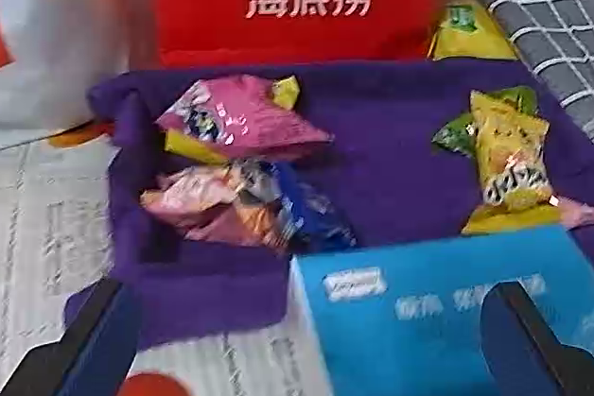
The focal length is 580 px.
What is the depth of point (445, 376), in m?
0.224
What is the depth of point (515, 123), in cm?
36.2
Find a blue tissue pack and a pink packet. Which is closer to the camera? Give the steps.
Blue tissue pack: pixel (395, 375), depth ≈ 22.3 cm
Pink packet: pixel (227, 111), depth ≈ 36.0 cm
Compare the depths: 22.3 < 36.0
Closer: blue tissue pack
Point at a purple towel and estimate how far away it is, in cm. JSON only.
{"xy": [385, 175], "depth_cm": 40.7}
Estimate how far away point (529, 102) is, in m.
0.381
